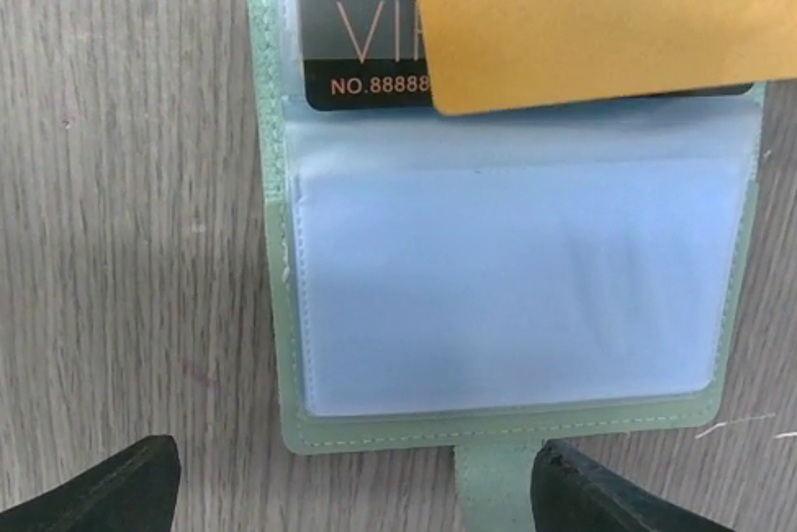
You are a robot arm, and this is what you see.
Operator: Q: lateral offset of the orange card at x=547, y=35 from the end effector's fingertips. (Unit: cm) Leave out the unit. Positive means right.
Robot: 3.3
Operator: Estimate depth: the orange card at x=547, y=35. (Unit: cm) Leave out the unit.
Robot: 11.6
Operator: Looking down from my wrist, is the small mint-green folding card holder at x=508, y=247 off to my left?
Robot: no
Operator: I need the approach-axis distance from the fingertips to the small mint-green folding card holder at x=508, y=247. (Unit: cm) Leave out the unit.
Robot: 3.0
